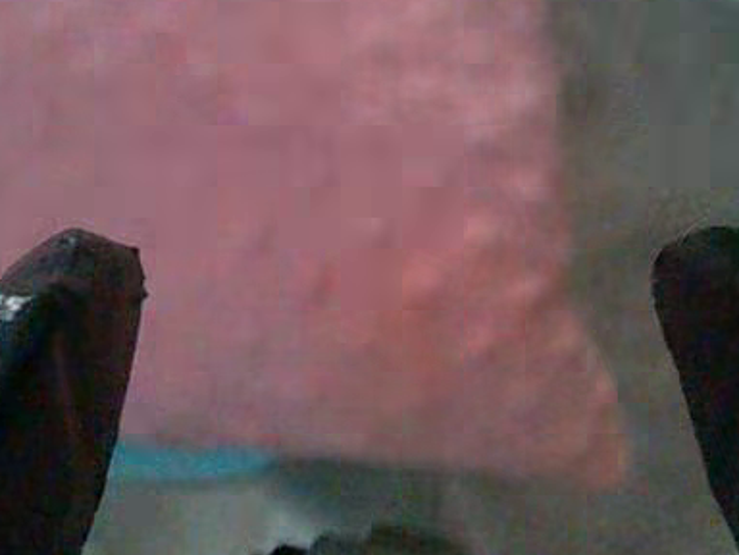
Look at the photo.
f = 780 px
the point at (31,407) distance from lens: 0.067 m.
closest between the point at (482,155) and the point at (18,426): The point at (18,426).
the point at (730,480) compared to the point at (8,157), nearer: The point at (730,480).
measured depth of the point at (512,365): 0.189 m.
